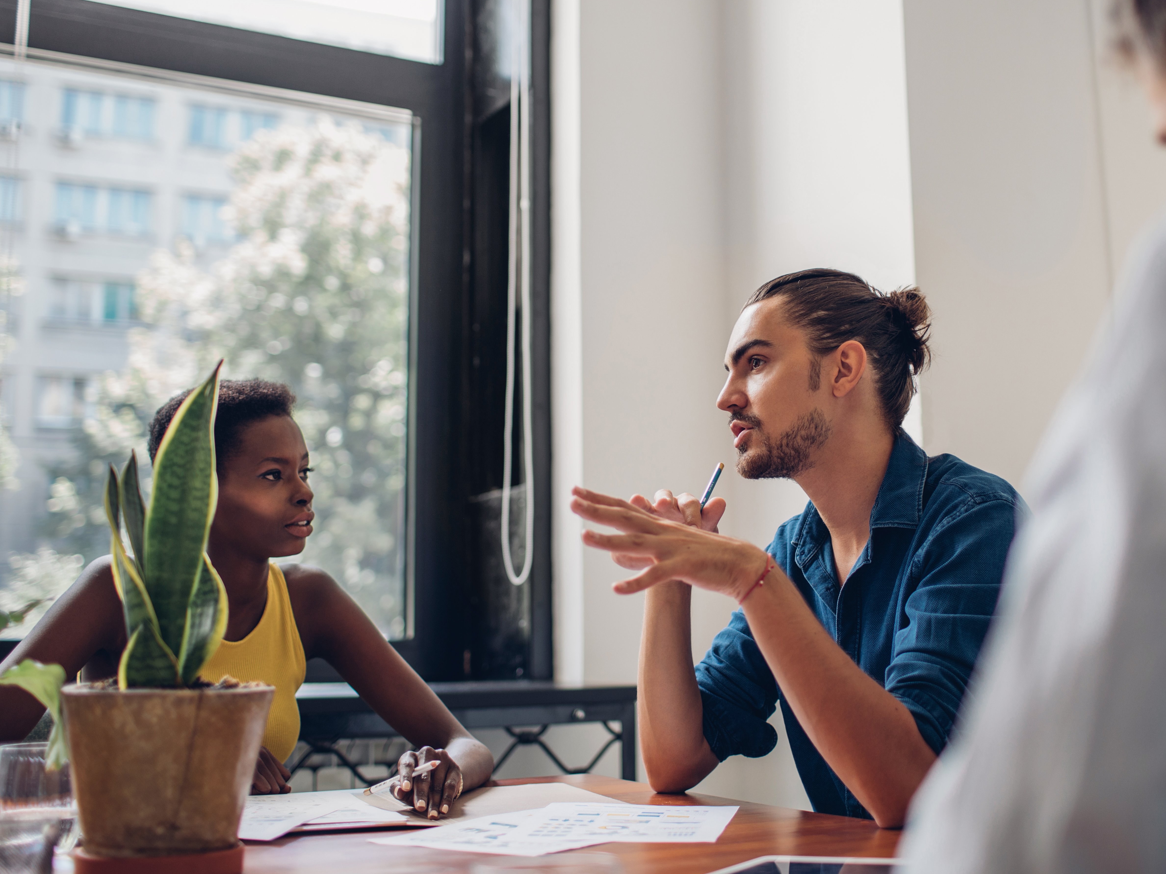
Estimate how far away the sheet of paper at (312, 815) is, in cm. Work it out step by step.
Edges: (239, 828), (405, 818)
Real size: about 17.3 cm
Size in the image = sqrt((405 - 239)^2 + (828 - 818)^2) = 166 px
Focal length: about 1190 px
Distance from the camera = focal length * real size / size in the image = 1190 * 17.3 / 166 = 124.0 cm
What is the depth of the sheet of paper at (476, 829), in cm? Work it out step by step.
Edges: (370, 839), (609, 839)
Real size: about 22.2 cm
Size in the image = 609 - 370 = 239 px
Distance from the camera = focal length * real size / size in the image = 1190 * 22.2 / 239 = 110.5 cm
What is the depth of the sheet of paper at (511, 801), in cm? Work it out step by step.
Edges: (406, 823), (609, 796)
Real size: about 23.3 cm
Size in the image = sqrt((609 - 406)^2 + (823 - 796)^2) = 205 px
Distance from the camera = focal length * real size / size in the image = 1190 * 23.3 / 205 = 135.3 cm
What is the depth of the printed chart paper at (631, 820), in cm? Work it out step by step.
Edges: (531, 820), (727, 824)
Real size: about 19.2 cm
Size in the image = sqrt((727 - 531)^2 + (824 - 820)^2) = 196 px
Distance from the camera = focal length * real size / size in the image = 1190 * 19.2 / 196 = 116.6 cm
